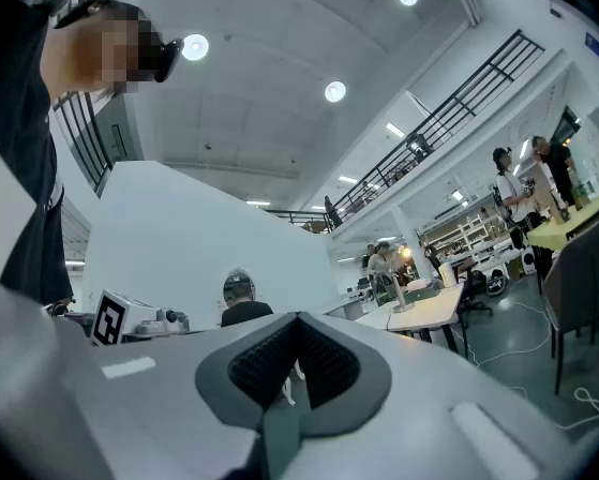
What's the camera's distance to pixel (x=194, y=201), in cm? Answer: I'd say 229 centimeters.
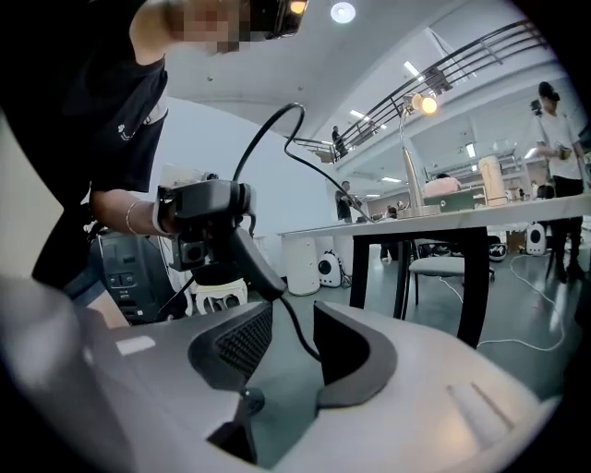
What's the camera's distance to pixel (x=318, y=130), in cm? Answer: I'd say 506 centimeters.
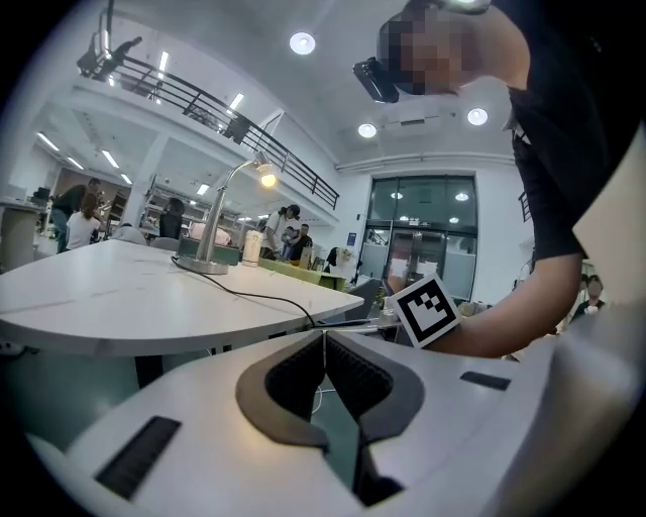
What's the camera's distance to pixel (x=310, y=146), in cm? Answer: I'd say 431 centimeters.
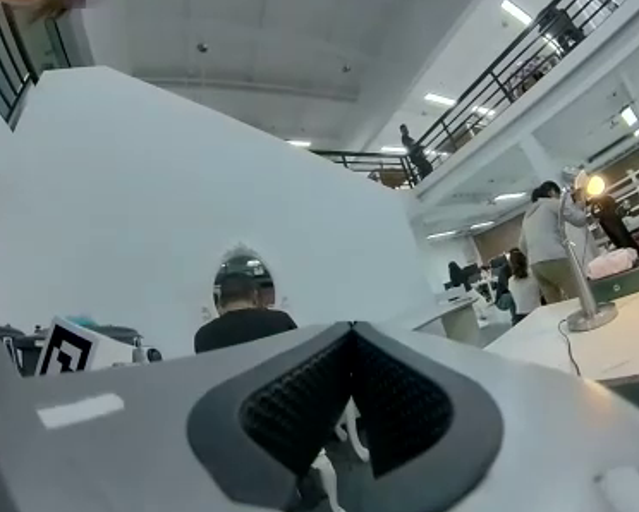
What's the camera's distance to pixel (x=203, y=262), in cm? Answer: I'd say 194 centimeters.
